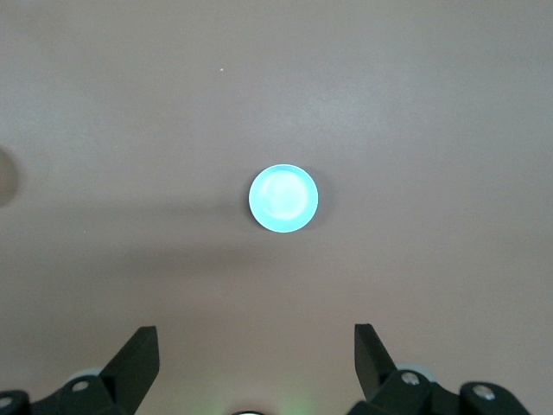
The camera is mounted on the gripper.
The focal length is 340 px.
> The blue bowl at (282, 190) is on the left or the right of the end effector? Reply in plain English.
Pretty sure it's right.
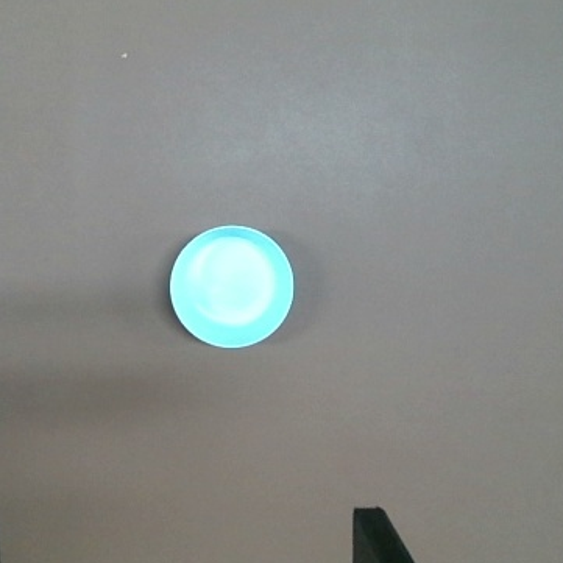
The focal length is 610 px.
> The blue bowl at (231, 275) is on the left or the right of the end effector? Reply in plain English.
Pretty sure it's right.
